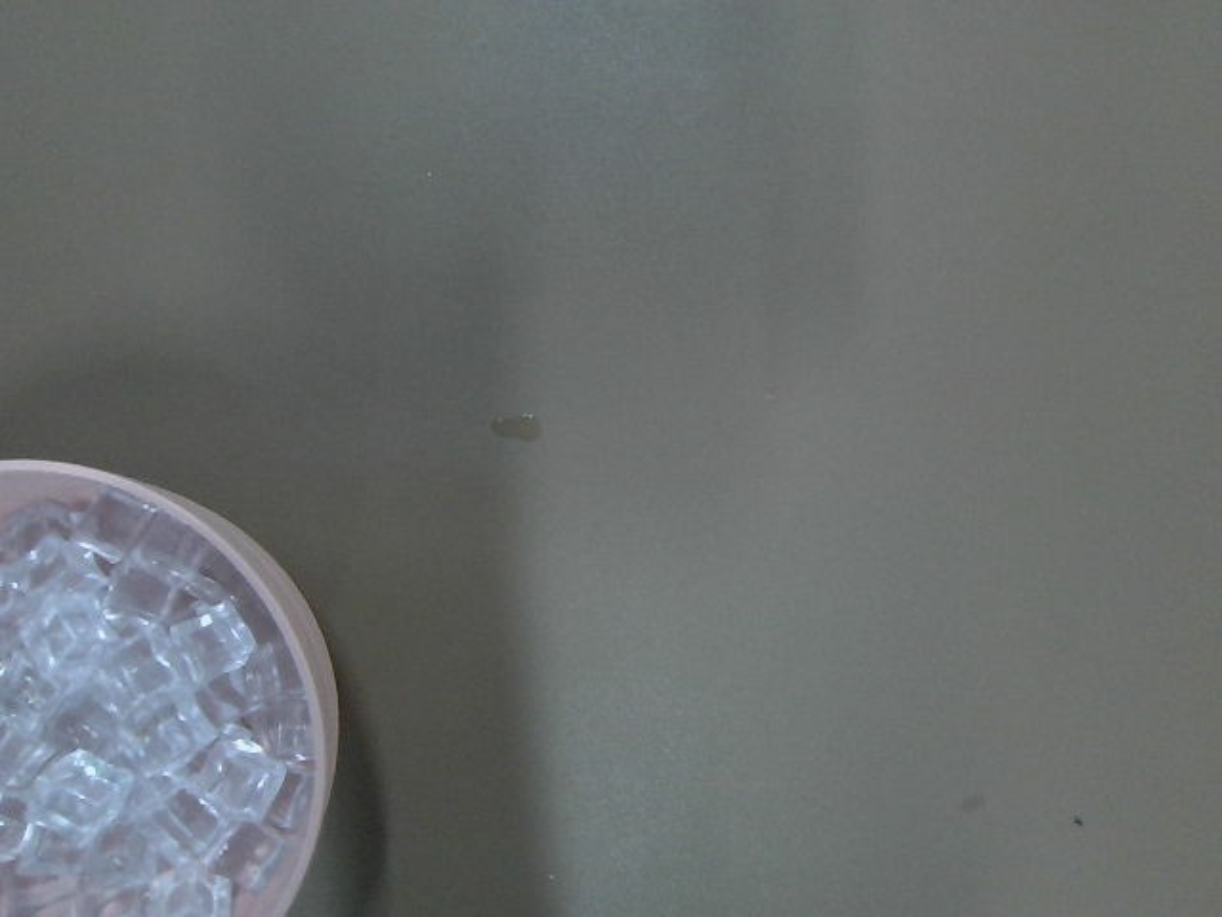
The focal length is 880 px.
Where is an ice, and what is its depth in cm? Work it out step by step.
Position in the image: (239, 778)
Edge pixels: (210, 752), (274, 800)
Size in pixels = √((274 - 210)² + (800 - 752)²) = 80 px
True size ≈ 3.0 cm
Depth = focal length · true size / size in pixels = 880 · 3.0 / 80 = 33.0 cm
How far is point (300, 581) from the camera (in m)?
0.387
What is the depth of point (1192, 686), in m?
0.383
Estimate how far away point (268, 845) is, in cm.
33.6
